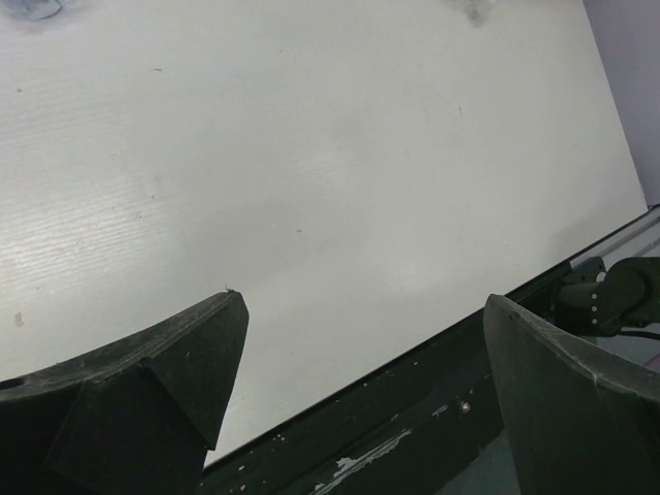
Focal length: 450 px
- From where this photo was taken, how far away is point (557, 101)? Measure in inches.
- 22.1in
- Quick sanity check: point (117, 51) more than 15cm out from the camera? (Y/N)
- Y
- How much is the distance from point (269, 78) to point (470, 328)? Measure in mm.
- 316mm
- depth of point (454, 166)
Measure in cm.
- 47.9cm
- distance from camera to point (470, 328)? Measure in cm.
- 46.2cm
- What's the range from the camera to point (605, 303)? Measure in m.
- 0.431m
